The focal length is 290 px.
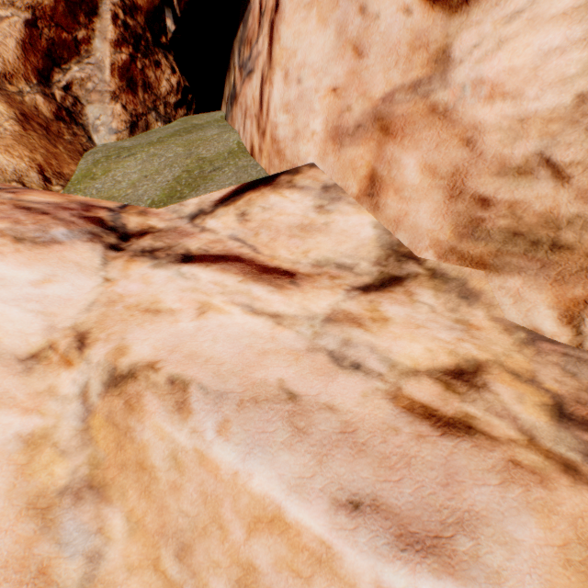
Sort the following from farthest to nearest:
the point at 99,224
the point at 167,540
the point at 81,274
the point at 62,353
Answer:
1. the point at 99,224
2. the point at 81,274
3. the point at 62,353
4. the point at 167,540

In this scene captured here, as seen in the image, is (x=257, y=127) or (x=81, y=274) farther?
(x=257, y=127)

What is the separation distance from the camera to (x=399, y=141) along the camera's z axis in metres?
3.78

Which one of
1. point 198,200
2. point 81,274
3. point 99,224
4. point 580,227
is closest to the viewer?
point 580,227

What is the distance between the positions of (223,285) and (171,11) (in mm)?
11539

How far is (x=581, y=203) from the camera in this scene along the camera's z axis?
2467mm

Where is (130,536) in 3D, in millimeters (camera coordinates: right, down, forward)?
(-1247, 1841, 2236)

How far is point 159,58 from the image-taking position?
33.6ft

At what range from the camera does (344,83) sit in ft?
14.6

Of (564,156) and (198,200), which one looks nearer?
(564,156)

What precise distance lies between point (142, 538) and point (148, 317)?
75.0 inches

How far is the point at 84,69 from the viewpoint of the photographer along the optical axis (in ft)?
28.5

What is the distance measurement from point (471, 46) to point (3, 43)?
407 inches

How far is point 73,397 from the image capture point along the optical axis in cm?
270

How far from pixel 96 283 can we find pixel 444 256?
13.7 feet

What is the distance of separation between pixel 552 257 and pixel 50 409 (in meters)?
4.69

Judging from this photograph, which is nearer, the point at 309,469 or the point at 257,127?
the point at 309,469

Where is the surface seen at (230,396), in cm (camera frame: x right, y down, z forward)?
(-50, 81, 232)

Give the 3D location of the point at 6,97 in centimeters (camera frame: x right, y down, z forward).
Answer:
(-697, -476, 713)

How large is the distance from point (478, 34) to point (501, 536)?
4.31 metres

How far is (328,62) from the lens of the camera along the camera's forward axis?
15.3 ft

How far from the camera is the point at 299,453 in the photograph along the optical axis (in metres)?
2.10

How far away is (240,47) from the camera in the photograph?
336 inches
